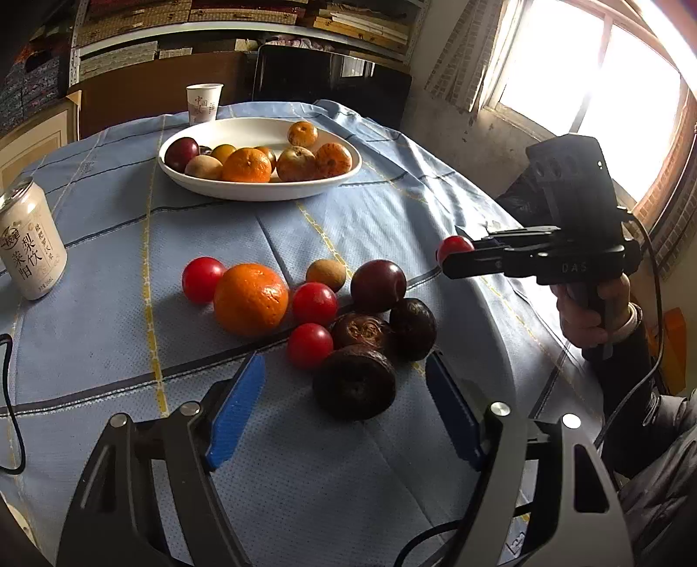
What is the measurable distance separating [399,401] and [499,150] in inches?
61.33

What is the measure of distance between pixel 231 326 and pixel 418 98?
5.972 feet

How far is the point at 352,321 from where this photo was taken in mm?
164

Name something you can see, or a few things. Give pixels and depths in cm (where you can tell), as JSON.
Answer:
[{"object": "black cable", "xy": [7, 393]}, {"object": "drink can", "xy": [28, 244]}, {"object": "dark plum", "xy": [378, 286], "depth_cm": 17.6}, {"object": "paper cup", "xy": [204, 103], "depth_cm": 35.3}, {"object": "red tomato", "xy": [452, 247], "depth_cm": 18.1}, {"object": "white bowl", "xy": [262, 197], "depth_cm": 22.7}]

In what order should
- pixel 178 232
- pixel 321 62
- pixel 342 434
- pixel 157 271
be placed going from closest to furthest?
1. pixel 342 434
2. pixel 157 271
3. pixel 178 232
4. pixel 321 62

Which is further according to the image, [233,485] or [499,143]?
[499,143]

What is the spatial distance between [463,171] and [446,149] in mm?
177

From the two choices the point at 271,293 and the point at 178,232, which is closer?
the point at 271,293

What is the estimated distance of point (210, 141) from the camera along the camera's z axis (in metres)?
0.31

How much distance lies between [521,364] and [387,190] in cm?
26.9

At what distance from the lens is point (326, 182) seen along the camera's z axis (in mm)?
242

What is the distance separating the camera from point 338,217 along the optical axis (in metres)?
0.27

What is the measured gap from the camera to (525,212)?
3.331 feet

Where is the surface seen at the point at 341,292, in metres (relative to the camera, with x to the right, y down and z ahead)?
(-0.002, 0.003, 0.204)

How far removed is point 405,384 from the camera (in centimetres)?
16.0

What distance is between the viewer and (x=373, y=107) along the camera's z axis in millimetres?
1319

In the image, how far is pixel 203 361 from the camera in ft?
0.46

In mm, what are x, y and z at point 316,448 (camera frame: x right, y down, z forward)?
(-15, 84, 122)
